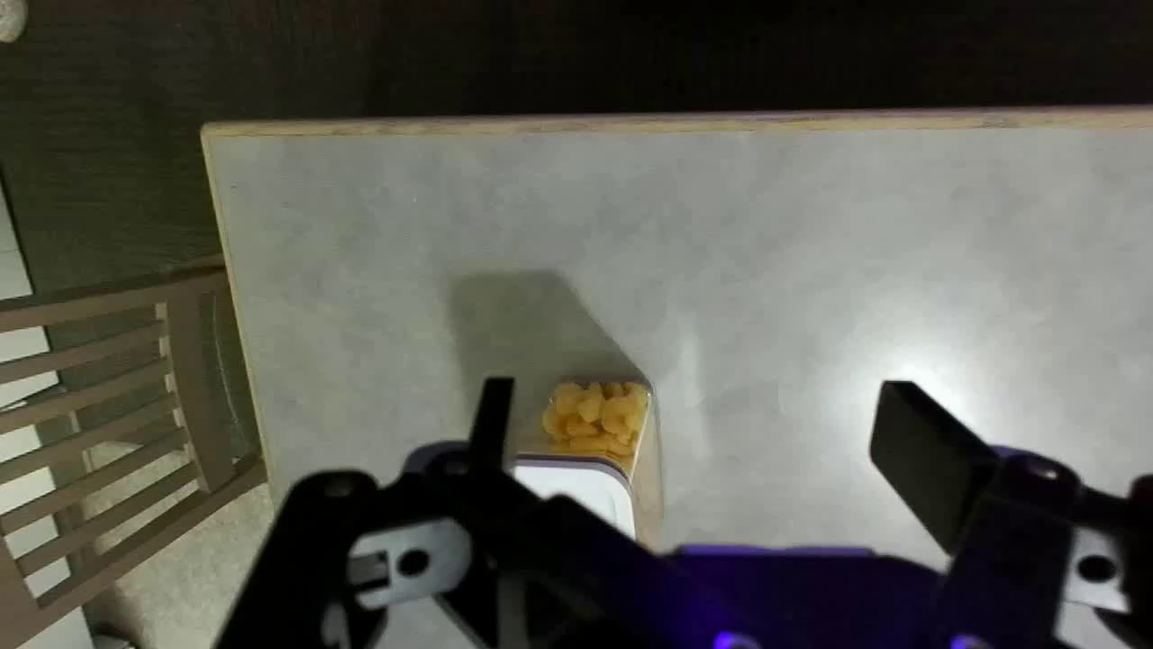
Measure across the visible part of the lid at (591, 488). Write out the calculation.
Physical size ≈ 7.4 cm
Edges: (527, 459), (633, 508)
Size in the image = sqrt((633 - 527)^2 + (508 - 459)^2) = 117 px
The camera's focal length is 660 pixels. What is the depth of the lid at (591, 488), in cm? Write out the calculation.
Depth = focal length * physical size / size in the image = 660 * 7.4 / 117 = 41.7 cm
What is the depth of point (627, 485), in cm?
41.3
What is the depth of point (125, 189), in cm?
152.4
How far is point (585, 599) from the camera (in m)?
0.080
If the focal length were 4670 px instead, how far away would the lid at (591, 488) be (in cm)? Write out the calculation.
Depth = focal length * physical size / size in the image = 4670 * 7.4 / 117 = 295.4 cm
